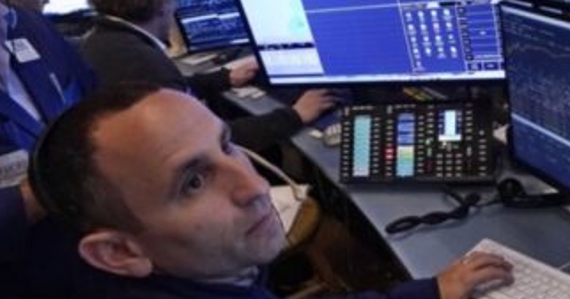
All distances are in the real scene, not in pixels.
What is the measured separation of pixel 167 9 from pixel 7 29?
31.3 inches

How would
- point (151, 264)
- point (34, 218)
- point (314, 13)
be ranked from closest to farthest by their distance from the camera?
point (151, 264) < point (34, 218) < point (314, 13)

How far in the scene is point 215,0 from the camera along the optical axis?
2875 millimetres

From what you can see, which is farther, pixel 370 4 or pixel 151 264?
pixel 370 4

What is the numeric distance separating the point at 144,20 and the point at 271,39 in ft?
2.32

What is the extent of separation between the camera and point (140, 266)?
976 mm

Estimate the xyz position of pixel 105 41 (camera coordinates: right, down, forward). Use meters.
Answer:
(-0.60, -0.38, 2.35)

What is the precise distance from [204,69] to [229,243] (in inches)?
75.7

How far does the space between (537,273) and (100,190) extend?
717 millimetres

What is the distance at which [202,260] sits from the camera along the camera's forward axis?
3.27 feet

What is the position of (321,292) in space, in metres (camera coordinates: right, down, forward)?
(0.15, 0.56, 2.48)

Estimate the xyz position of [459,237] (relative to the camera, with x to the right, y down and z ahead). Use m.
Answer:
(0.36, 0.18, 1.24)

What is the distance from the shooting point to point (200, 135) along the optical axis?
102 centimetres

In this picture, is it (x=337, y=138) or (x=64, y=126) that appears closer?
(x=64, y=126)

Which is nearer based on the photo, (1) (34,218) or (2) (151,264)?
(2) (151,264)

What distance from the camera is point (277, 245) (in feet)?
3.48

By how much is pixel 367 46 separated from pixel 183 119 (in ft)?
2.50

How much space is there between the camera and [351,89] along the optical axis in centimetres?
182

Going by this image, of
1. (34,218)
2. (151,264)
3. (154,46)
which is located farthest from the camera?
(154,46)

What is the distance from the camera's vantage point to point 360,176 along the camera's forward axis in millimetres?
1526

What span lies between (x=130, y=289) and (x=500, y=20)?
80 cm

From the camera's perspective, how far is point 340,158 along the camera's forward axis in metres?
1.58

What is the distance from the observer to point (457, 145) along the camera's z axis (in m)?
1.42
